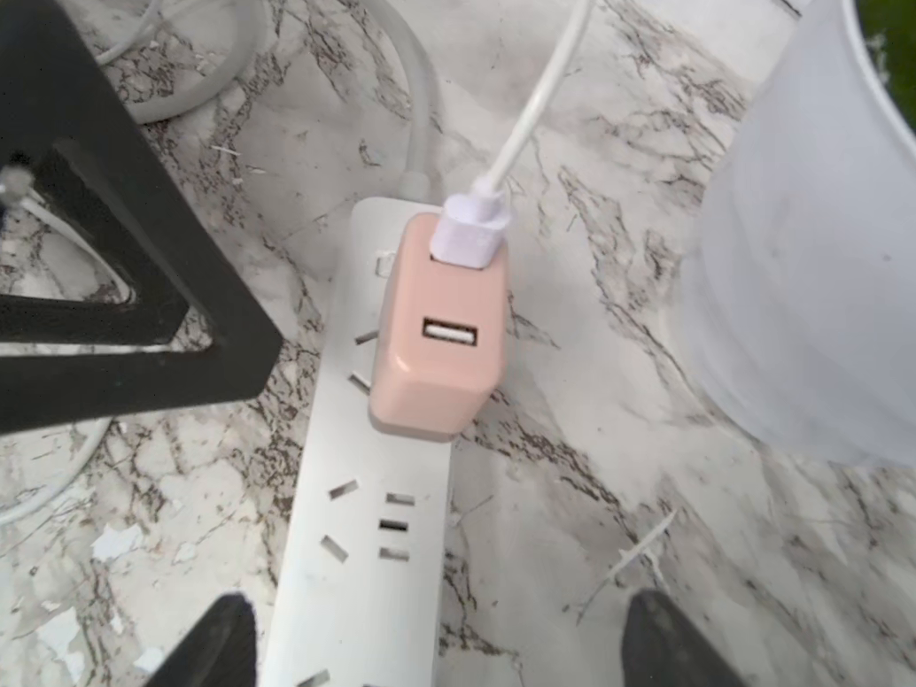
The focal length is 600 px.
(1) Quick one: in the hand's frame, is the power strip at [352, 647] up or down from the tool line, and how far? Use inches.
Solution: It's 1.9 inches down.
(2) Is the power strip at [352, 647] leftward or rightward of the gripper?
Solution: Should be left.
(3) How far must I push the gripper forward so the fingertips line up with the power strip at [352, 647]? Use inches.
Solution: 1.2 inches ahead.
